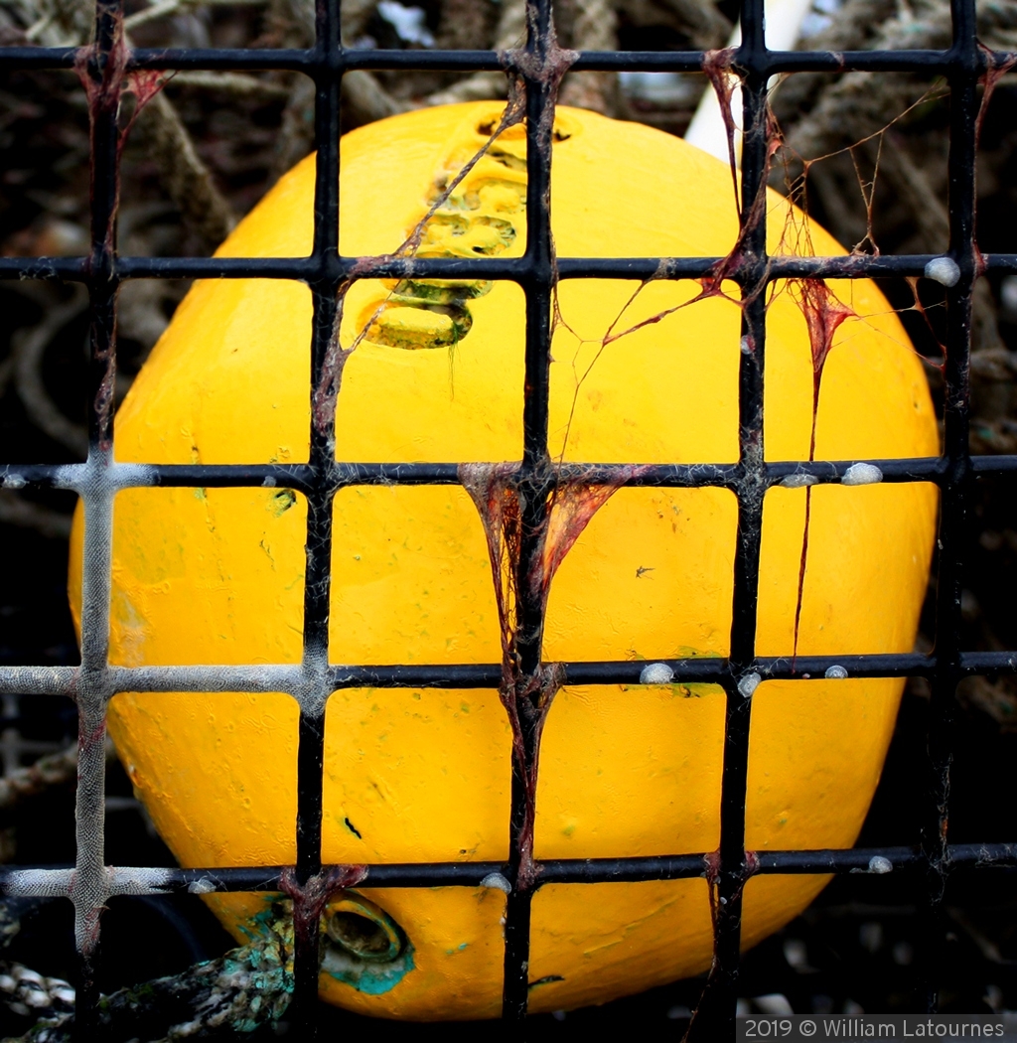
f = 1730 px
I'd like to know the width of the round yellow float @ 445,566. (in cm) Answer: around 16.1 centimetres
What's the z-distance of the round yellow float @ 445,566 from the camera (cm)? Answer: around 31.9 centimetres
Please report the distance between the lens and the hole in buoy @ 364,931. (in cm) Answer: around 34.1 centimetres
